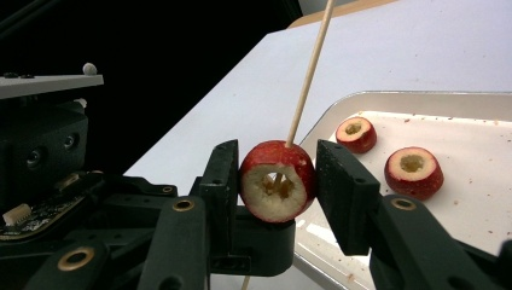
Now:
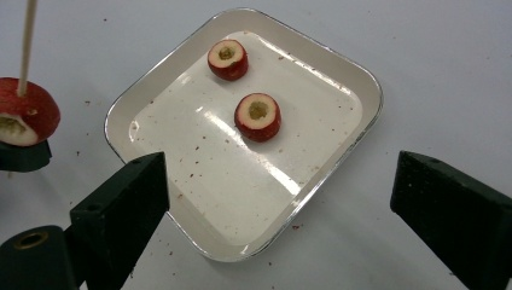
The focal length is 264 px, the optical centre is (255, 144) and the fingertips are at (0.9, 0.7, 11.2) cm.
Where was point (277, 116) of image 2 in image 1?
[437, 163]
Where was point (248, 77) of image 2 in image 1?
[380, 146]
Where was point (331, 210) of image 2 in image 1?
out of view
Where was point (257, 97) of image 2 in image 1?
[405, 151]
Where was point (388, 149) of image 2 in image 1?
out of view
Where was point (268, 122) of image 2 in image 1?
[430, 170]
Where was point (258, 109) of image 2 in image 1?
[408, 165]
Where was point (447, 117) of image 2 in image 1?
out of view
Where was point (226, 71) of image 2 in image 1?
[358, 143]
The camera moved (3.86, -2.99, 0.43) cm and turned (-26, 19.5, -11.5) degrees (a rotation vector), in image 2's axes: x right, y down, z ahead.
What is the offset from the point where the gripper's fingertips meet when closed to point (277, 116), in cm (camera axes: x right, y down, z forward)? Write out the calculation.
Same point in image 1: (437, 163)
Lens distortion: small
With the camera's turn undone = (437, 163) rotated by (26, -19.5, 11.5) degrees = (335, 69)
Disparity in x = 335 − 277 = 58 px
Pixels from centre = 335 − 255 = 80 px
Depth = (focal length × move right − pixels from centre × move ahead) ÷ disparity = (264 × 3.86 − 80 × 0.43) ÷ 58 = (1019.04 − 34.4) ÷ 58 = 984.64 ÷ 58 = 17.0 cm
Right of the camera = (x − centre x) × depth ÷ focal length = (277 − 255) × 17.0 ÷ 264 = 1.4 cm
Down from the camera = (y − centre y) × depth ÷ focal length = (116 − 144) × 17.0 ÷ 264 = -1.8 cm
Offset = (right, down, depth) − fingertips = (1.4, -1.8, 17.0) − (0.9, 0.7, 11.2) = (0.5, -2.5, 5.8) cm
Would closing now pinch that exact spot? no
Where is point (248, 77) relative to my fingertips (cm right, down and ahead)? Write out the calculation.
Same point in image 1: (380, 146)
Lens distortion: small
With the camera's turn undone = (380, 146) rotated by (26, -19.5, 11.5) degrees = (296, 41)
Disparity in x = 296 − 248 = 48 px
Pixels from centre = 296 − 255 = 41 px
Depth = (focal length × move right − pixels from centre × move ahead) ÷ disparity = (264 × 3.86 − 41 × 0.43) ÷ 48 = (1019.04 − 17.63) ÷ 48 = 1001.41 ÷ 48 = 20.9 cm
Right of the camera = (x − centre x) × depth ÷ focal length = (248 − 255) × 20.9 ÷ 264 = -0.6 cm
Down from the camera = (y − centre y) × depth ÷ focal length = (77 − 144) × 20.9 ÷ 264 = -5.3 cm
Offset = (right, down, depth) − fingertips = (-0.6, -5.3, 20.9) − (0.9, 0.7, 11.2) = (-1.5, -6.0, 9.7) cm
Would closing now pinch that exact spot? no
